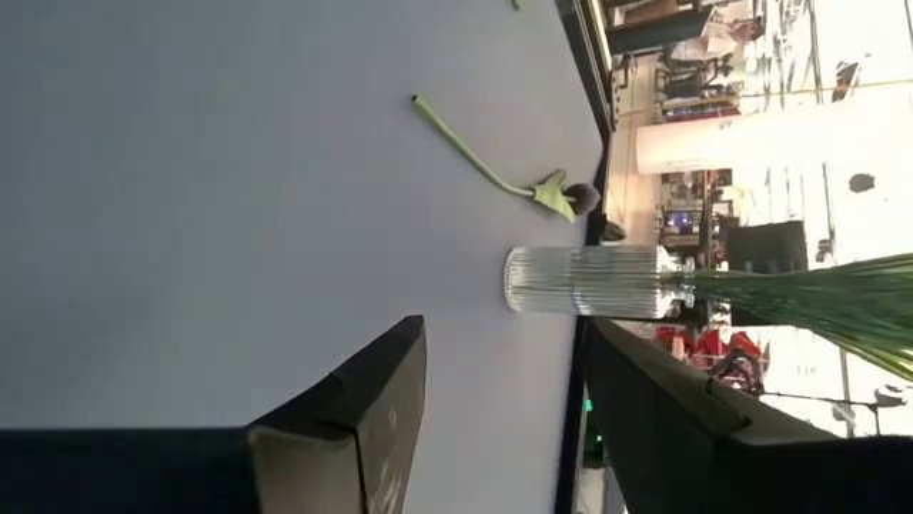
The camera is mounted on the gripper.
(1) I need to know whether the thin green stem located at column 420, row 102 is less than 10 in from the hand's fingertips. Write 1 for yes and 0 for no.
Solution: 1
